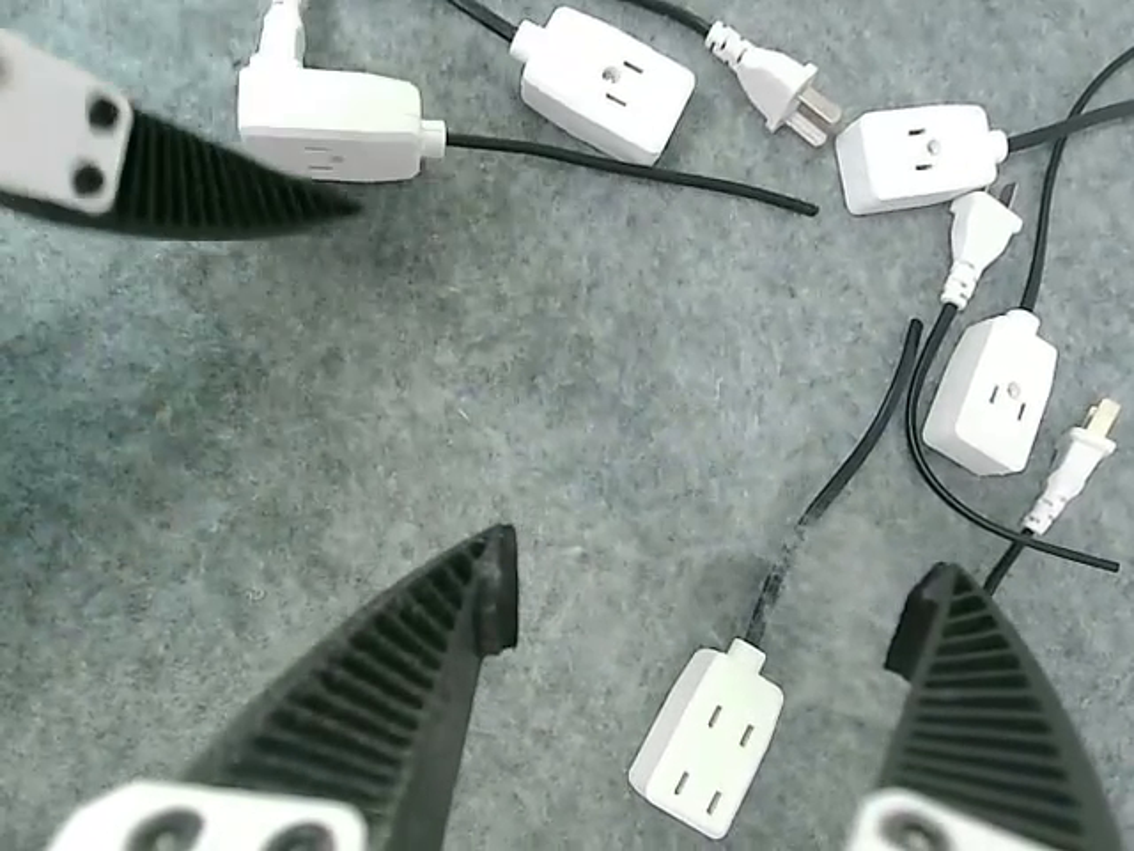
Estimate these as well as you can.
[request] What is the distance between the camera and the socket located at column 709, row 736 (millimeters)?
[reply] ~244 mm
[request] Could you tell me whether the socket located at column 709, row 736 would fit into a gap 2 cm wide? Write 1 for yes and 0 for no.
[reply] 0
